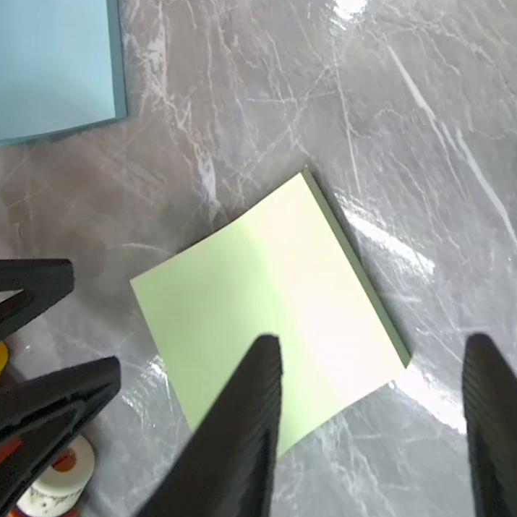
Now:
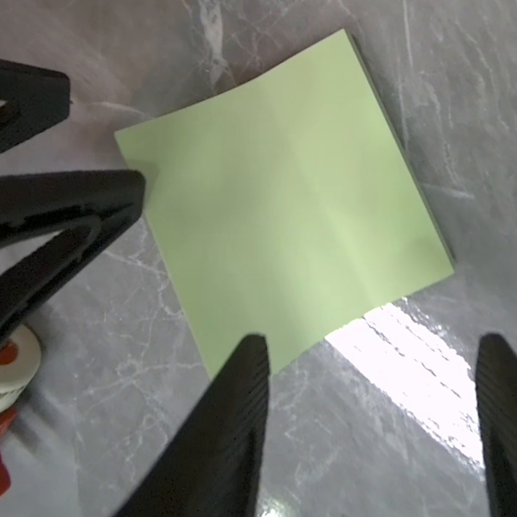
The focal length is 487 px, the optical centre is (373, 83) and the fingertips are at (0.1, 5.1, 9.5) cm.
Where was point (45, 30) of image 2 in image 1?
[87, 188]
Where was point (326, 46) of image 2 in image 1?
[290, 186]
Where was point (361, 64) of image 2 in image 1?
[318, 198]
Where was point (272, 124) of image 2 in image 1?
[254, 255]
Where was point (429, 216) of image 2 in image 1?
[383, 323]
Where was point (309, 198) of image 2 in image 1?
[286, 314]
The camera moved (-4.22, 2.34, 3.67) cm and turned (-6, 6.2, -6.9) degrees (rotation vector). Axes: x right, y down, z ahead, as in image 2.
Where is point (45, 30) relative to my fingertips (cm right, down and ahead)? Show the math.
Same point in image 1: (87, 188)
Lens distortion: small, but non-square pixels can throw off triangulation
Estimated depth ≈ 18.1 cm
Right of the camera ≈ -12.2 cm
Down from the camera ≈ -1.8 cm
From the fingertips = (right, down, depth) − fingertips = (-12.2, -1.8, 18.1) − (0.1, 5.1, 9.5) = (-12.3, -6.9, 8.6) cm
Between the fingers? no
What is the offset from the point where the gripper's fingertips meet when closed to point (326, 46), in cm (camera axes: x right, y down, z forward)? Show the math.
Same point in image 1: (290, 186)
Lens distortion: small
Corrected for the turn = (290, 186) rotated by (6, -6.2, 6.9) degrees = (227, 122)
Parallax in x = 227 − 326 = -99 px
Pixels from centre = 227 − 373 = -146 px
Depth = (focal length × move right − pixels from centre × move ahead) ÷ parallax = (487 × (-4.22) − (-146) × 3.67) ÷ (-99) = (-2055.14 − (-535.82)) ÷ (-99) = -1519.32 ÷ (-99) = 15.3 cm
Right of the camera = (x − centre x) × depth ÷ focal length = (326 − 373) × 15.3 ÷ 487 = -1.5 cm
Down from the camera = (y − centre y) × depth ÷ focal length = (46 − 83) × 15.3 ÷ 487 = -1.2 cm
From the fingertips = (right, down, depth) − fingertips = (-1.5, -1.2, 15.3) − (0.1, 5.1, 9.5) = (-1.6, -6.3, 5.8) cm
Between the fingers? no
